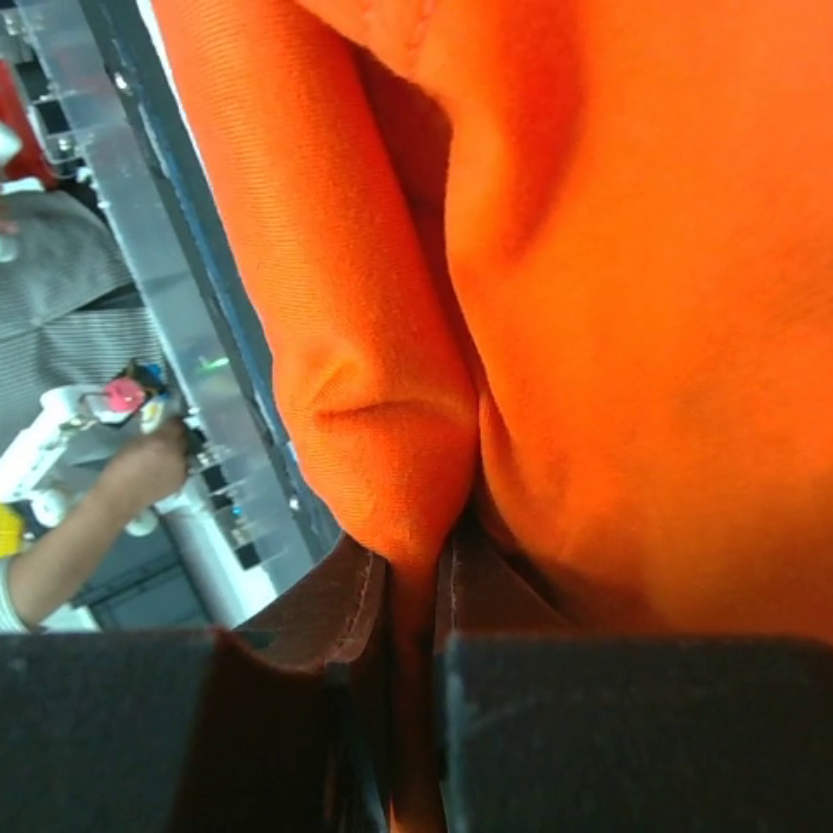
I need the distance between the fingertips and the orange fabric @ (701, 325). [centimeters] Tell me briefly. The gap is 8.7 cm.
